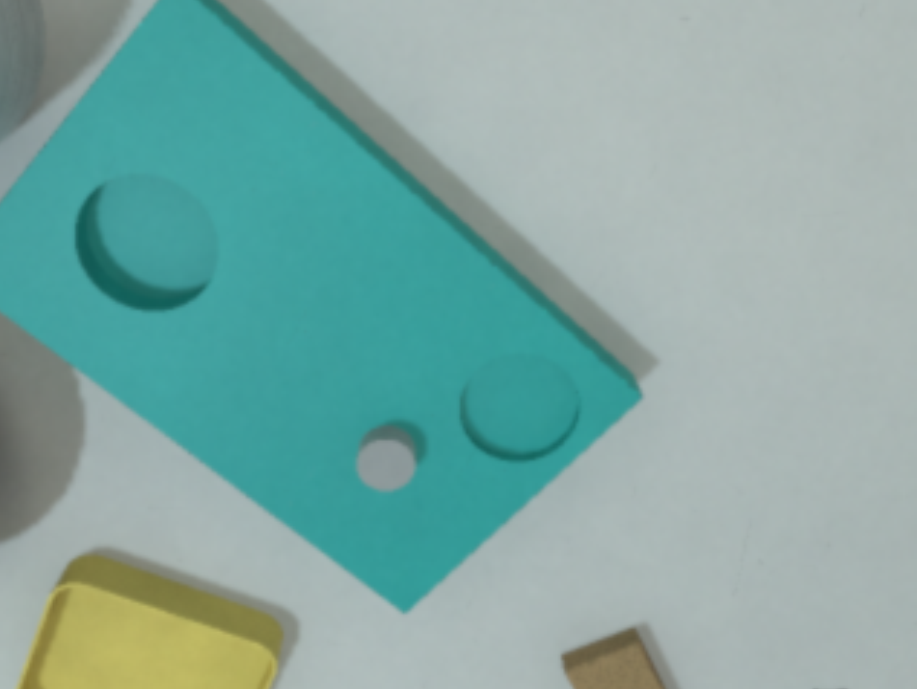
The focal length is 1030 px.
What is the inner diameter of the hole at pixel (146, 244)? ~4.8 centimetres
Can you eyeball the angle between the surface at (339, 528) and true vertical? ~90°
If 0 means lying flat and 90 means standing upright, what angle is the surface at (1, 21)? ~86°
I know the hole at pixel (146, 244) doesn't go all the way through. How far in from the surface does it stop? ~1.3 centimetres
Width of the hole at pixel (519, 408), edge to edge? ~4.3 centimetres
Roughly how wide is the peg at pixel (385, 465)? ~2.1 centimetres
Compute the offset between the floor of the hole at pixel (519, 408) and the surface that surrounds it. ~0.6 centimetres
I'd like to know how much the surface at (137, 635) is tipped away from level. ~0°
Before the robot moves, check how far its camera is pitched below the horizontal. ~67°
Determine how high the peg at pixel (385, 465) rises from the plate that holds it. ~1.0 centimetres
